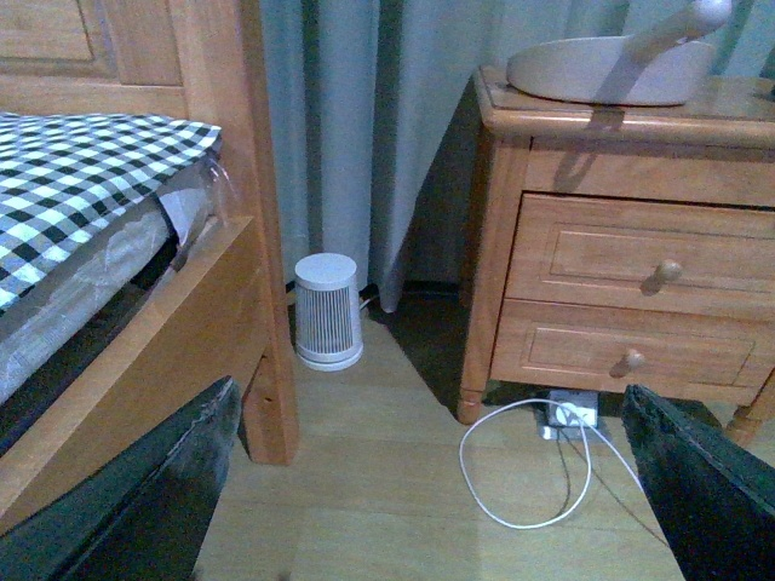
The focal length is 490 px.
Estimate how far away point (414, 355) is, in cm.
95.4
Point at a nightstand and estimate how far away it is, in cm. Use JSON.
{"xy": [618, 242], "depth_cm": 57.4}
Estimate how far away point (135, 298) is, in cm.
34.8
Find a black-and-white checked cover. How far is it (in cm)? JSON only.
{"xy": [73, 182], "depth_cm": 29.2}
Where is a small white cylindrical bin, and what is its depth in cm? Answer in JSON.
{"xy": [328, 310], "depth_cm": 85.3}
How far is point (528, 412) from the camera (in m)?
0.826
